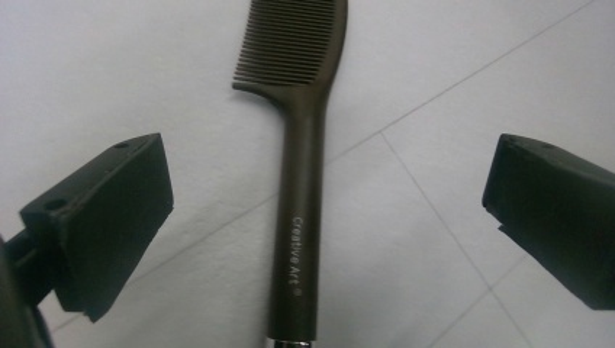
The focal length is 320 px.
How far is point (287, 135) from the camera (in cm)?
14.1
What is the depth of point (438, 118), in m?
0.169
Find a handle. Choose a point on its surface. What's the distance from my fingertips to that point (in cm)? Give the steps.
Where the fingertips would meet: at (321, 160), depth: about 10.8 cm
Handle: at (293, 308), depth: about 11.8 cm
Forward = object depth - fingertip depth = 11.8 - 10.8 = 1.0 cm
Right of the fingertips: about -1.0 cm
Down from the fingertips: about 5.5 cm
Distance = sqrt(forward^2 + right^2 + down^2) = sqrt(1.0^2 + (-1.0)^2 + 5.5^2) = 5.7 cm
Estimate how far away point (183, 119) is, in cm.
14.4
